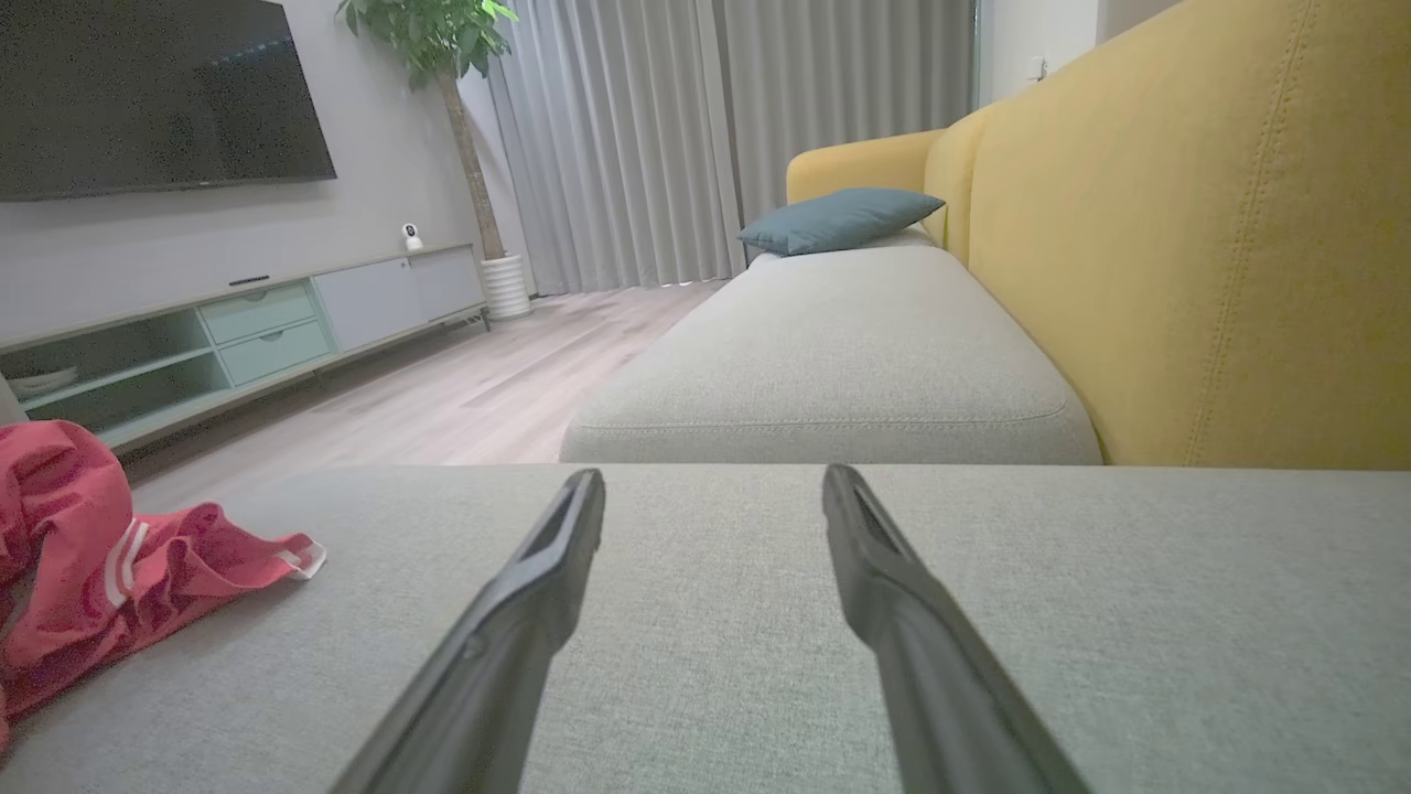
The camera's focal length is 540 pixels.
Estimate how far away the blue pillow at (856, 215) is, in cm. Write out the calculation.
True size ~ 52.6 cm
Edges: (753, 245), (928, 195)
Apparent size = sqrt((928 - 753)**2 + (245 - 195)**2) = 182 px
Distance = focal length * true size / apparent size = 540 * 52.6 / 182 = 156.1 cm
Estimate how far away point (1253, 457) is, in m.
0.383
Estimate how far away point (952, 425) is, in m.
0.495
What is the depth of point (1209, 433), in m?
0.398
